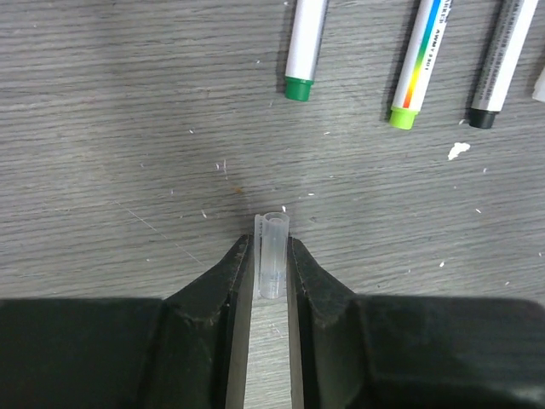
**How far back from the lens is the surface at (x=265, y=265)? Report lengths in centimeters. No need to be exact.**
15 cm

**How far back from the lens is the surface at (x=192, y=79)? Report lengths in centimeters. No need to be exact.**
12 cm

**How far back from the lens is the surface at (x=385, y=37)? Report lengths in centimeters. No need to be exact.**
12 cm

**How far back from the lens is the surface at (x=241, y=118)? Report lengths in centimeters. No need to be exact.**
13 cm

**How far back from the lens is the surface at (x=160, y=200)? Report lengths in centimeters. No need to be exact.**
14 cm

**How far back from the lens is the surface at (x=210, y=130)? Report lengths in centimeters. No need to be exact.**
13 cm

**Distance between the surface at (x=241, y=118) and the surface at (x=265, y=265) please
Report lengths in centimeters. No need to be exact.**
7 cm

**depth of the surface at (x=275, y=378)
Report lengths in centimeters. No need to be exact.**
19 cm

